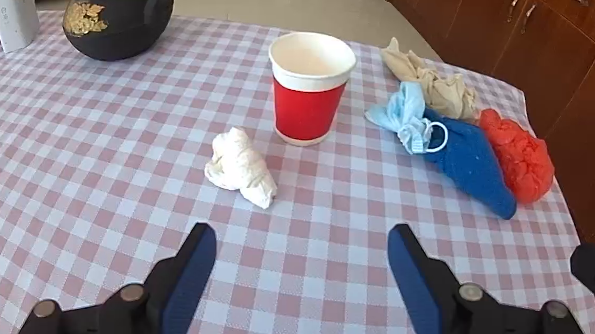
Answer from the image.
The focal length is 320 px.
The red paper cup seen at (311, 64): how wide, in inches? 2.1 inches.
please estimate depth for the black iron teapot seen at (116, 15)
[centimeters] 28.5 centimeters.
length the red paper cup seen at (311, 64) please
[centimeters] 9.4 centimeters.
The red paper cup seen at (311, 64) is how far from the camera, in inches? 10.1 inches.
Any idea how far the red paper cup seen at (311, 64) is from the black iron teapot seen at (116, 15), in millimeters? 222 millimeters.
